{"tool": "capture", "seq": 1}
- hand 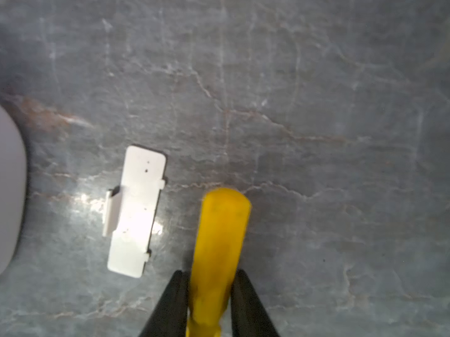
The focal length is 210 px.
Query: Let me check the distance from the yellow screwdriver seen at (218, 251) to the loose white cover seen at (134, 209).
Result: Approximately 4.1 cm.
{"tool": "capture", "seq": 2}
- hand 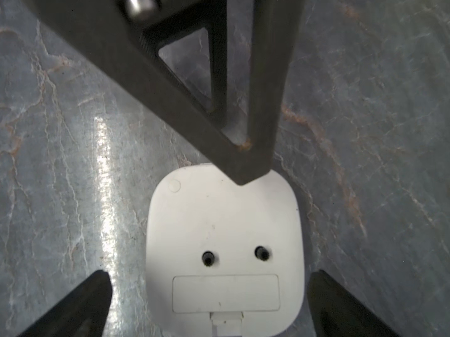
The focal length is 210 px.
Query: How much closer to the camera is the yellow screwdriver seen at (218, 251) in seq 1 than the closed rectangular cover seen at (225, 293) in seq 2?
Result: 3.1 cm.
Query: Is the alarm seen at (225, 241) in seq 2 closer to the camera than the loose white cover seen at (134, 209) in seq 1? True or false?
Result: False.
